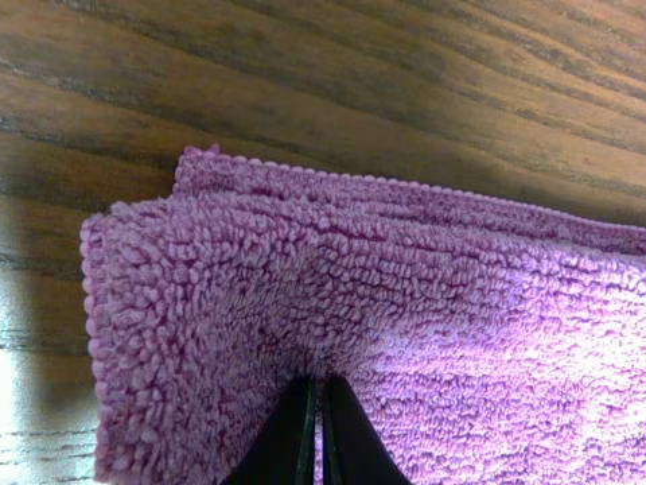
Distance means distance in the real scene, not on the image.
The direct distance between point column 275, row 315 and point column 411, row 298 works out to 0.03 m.
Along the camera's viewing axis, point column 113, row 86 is 0.08 m out.
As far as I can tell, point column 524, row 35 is 0.11 m from the camera.
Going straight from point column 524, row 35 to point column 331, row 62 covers 0.05 m.
